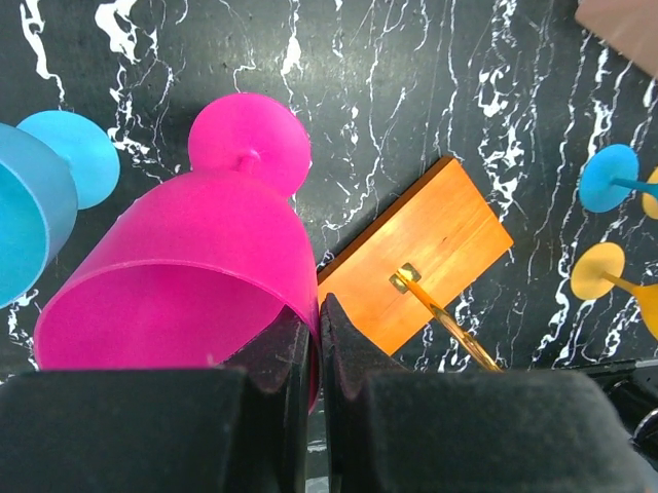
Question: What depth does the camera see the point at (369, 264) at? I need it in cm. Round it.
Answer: 37

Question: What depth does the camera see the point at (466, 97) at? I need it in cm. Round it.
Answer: 36

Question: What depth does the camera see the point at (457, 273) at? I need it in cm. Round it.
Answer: 40

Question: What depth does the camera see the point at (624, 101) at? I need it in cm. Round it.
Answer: 40

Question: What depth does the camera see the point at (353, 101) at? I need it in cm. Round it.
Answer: 34

